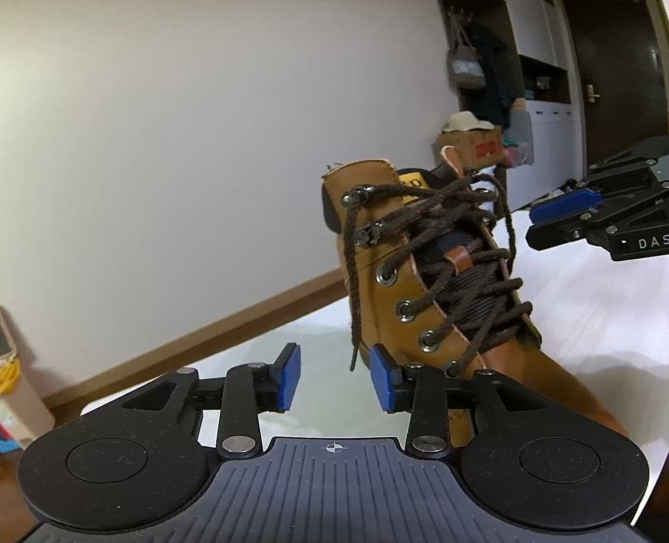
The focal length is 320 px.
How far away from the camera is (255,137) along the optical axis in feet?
4.654

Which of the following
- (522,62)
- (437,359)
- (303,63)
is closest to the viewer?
(437,359)

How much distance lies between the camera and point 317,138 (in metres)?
1.577

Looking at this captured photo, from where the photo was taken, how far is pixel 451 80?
73.84 inches

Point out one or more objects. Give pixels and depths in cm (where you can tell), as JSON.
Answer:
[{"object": "white table", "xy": [592, 316], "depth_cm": 30.0}, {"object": "dark brown lace", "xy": [442, 224]}, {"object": "boot", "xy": [424, 299], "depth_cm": 16.9}]

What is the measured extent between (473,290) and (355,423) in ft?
0.637

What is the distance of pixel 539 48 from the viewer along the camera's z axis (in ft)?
5.778

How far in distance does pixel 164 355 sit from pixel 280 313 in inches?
27.46

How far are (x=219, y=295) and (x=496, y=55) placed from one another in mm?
2548

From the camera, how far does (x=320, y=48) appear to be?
4.573ft

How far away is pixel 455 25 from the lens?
1.667 meters

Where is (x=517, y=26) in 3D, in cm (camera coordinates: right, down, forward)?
(137.6, -186.4, 159.1)

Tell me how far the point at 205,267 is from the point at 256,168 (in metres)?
0.546

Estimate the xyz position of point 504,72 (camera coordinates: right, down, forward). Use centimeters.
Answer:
(126.9, -150.7, 182.1)

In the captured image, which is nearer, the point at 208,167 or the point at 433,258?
the point at 433,258

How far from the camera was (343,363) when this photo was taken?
0.360m

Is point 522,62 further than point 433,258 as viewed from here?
Yes

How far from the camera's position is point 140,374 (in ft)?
4.735
